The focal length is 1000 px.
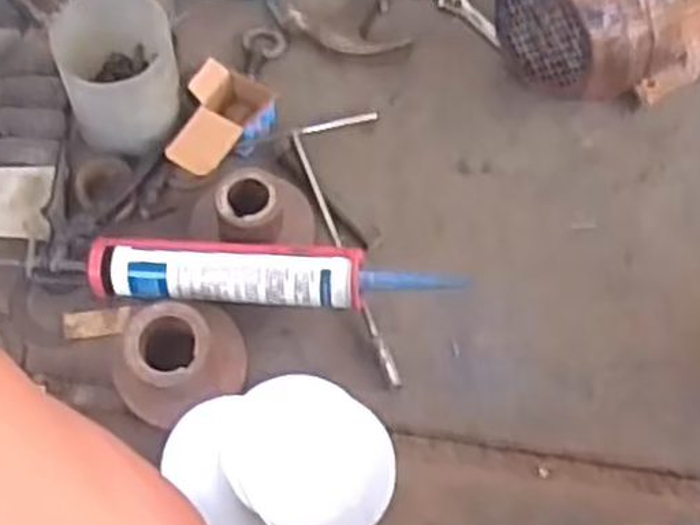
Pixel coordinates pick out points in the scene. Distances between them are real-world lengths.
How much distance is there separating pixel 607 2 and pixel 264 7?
368mm

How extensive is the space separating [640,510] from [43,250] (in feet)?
1.864

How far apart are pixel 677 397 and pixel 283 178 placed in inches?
15.84

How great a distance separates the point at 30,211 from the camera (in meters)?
0.965

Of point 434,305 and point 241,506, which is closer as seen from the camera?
point 241,506

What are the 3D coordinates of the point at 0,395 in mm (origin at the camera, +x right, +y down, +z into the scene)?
(-123, 47, 346)

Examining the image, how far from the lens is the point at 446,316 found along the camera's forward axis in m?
0.929

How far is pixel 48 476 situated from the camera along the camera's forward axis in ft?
1.135

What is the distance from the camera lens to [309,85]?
1.037 m

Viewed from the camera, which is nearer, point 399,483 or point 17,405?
point 17,405

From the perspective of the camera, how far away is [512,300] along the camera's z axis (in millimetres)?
944

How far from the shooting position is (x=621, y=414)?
90.7cm

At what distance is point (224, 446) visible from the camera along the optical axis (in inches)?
33.16

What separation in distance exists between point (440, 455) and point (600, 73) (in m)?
0.377

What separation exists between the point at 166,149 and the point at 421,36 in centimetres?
30.8

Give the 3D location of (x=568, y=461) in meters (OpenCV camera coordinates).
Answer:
(0.185, 0.170, 0.882)

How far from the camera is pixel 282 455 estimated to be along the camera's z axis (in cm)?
85.1

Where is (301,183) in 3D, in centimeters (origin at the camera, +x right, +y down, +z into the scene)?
(-4.8, -7.7, 97.7)

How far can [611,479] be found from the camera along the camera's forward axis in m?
0.872

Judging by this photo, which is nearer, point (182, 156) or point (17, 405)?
point (17, 405)

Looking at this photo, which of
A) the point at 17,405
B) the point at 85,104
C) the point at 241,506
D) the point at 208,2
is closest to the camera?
the point at 17,405

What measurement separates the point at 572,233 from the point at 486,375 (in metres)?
0.171

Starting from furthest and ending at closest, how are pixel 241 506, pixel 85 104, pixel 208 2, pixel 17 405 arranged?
1. pixel 208 2
2. pixel 85 104
3. pixel 241 506
4. pixel 17 405
